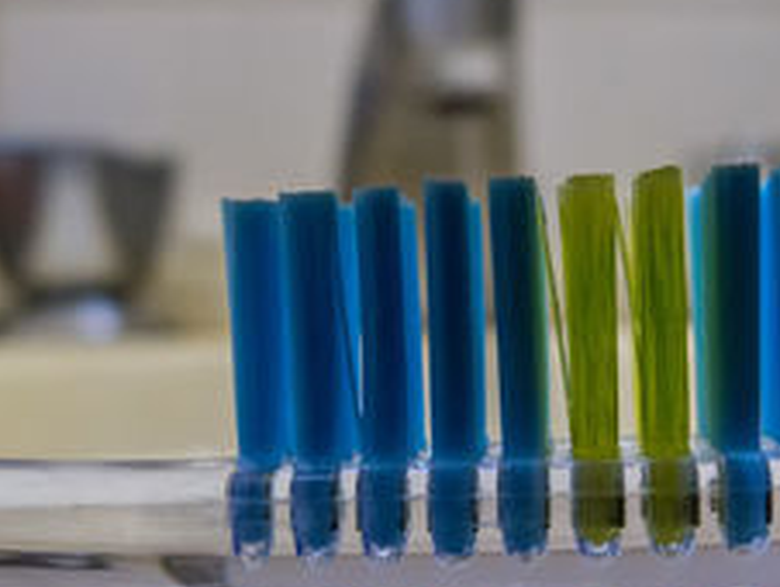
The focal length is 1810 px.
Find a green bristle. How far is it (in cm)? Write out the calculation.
Pixel: (660, 353)
Opposite edges: (654, 170), (671, 547)
Span in the image = √((671 - 654)² + (547 - 170)²) = 377 px
True span ≈ 1.5 cm
Depth = focal length · true span / span in the image = 1810 · 1.5 / 377 = 7.2 cm
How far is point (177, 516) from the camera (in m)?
0.065
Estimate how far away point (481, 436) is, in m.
0.070
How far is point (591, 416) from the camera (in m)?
0.071
